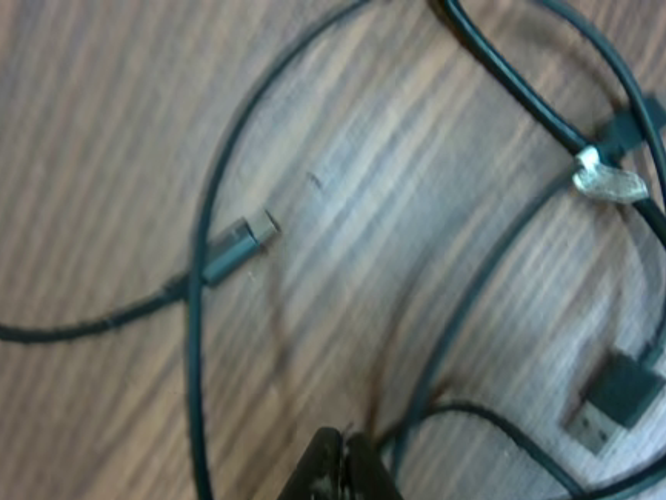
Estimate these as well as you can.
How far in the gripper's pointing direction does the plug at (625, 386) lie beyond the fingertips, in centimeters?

Around 4.4 cm.

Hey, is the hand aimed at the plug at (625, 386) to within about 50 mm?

Nope.

